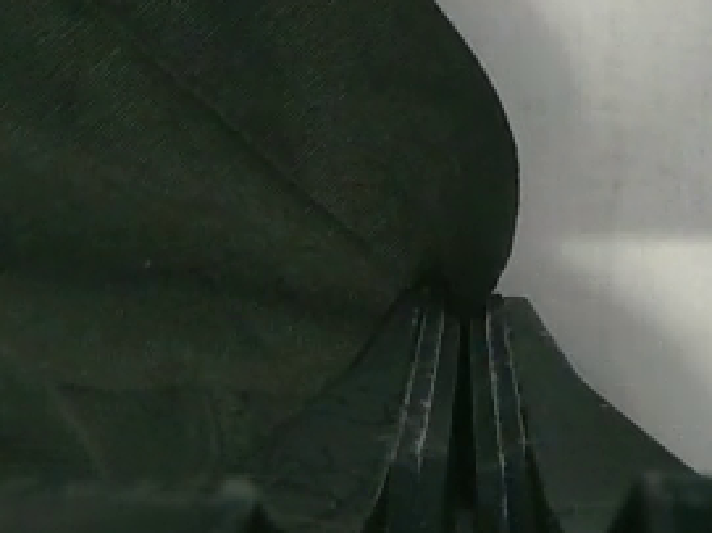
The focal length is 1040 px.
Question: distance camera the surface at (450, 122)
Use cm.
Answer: Approx. 15.0 centimetres

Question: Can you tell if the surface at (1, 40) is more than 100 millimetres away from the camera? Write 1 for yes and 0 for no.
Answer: 1

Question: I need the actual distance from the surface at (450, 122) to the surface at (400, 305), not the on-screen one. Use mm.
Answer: Approx. 33 millimetres

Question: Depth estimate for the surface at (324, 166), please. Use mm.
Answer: Approx. 156 millimetres

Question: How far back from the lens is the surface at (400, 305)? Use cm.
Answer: Approx. 13.2 centimetres

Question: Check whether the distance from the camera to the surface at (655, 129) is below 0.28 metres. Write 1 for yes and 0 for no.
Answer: 1

